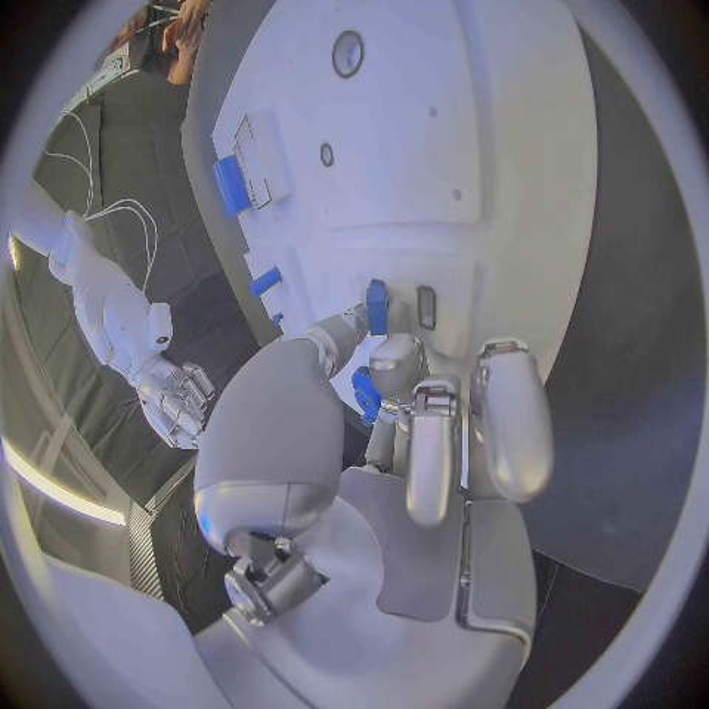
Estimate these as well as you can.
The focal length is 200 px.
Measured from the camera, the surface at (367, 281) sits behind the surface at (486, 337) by 4cm.
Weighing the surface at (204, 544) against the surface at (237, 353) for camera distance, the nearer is the surface at (204, 544).
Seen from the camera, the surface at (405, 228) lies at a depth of 11cm.
